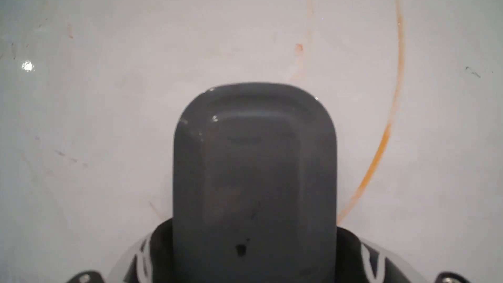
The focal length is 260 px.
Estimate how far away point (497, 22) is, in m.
0.104
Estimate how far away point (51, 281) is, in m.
0.111
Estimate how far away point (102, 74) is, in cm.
10.8
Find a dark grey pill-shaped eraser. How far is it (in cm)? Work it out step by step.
Location: (253, 145)
Endpoints: (173, 240), (335, 241)
Span in pixels = sqrt((335 - 173)**2 + (241 - 240)**2) = 162 px
Real span ~ 6.0 cm
Distance = focal length * real span / span in pixels = 260 * 6.0 / 162 = 9.6 cm
